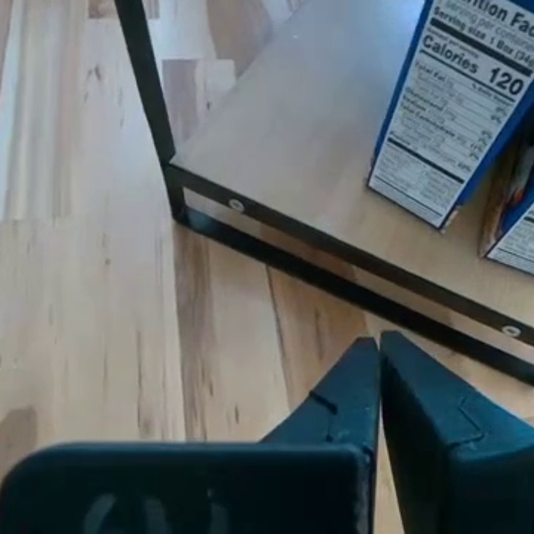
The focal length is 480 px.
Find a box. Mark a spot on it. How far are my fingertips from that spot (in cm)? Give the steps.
Where the fingertips would meet: pixel (381, 350), depth ≈ 10.9 cm
Box: pixel (490, 45), depth ≈ 13.8 cm
Ahead = object depth - fingertip depth = 13.8 - 10.9 = 2.9 cm
Right of the fingertips ≈ 3.4 cm
Down from the fingertips ≈ -8.3 cm
Total distance = sqrt(ahead^2 + right^2 + down^2) = sqrt(2.9^2 + 3.4^2 + (-8.3)^2) = 9.4 cm
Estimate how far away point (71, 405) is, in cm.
19.8
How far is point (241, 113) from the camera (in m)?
0.228
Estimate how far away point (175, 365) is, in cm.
21.3
